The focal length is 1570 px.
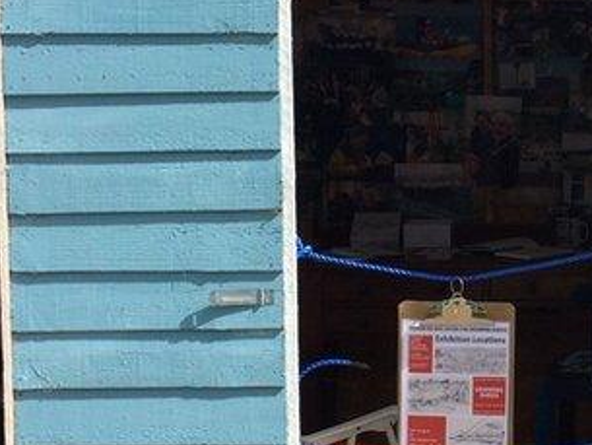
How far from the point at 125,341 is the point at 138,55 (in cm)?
80

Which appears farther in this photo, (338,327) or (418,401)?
(338,327)

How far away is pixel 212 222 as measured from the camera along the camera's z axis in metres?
4.45

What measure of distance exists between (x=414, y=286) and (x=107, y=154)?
380 cm

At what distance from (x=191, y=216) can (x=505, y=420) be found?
119 cm

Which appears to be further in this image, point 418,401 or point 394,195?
point 394,195

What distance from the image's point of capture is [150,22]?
4.46 metres

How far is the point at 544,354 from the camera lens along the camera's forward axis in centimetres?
789

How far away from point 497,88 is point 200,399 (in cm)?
445

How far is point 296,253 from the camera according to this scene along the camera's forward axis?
4529 millimetres

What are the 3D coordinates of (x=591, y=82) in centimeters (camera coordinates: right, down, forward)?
(161, -76, 847)

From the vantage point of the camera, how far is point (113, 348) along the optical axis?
4.51 metres

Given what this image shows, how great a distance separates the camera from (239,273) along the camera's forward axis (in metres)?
4.45

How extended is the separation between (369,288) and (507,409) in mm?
3355

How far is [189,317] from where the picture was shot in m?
4.47

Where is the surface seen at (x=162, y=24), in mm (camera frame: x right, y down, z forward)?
(-370, -553, 4454)

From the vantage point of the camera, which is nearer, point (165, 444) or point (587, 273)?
point (165, 444)

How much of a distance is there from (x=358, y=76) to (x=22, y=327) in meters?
4.32

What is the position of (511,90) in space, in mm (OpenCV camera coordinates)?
(1180, -725, 8542)

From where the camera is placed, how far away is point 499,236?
27.9 ft

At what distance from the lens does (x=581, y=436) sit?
754 centimetres
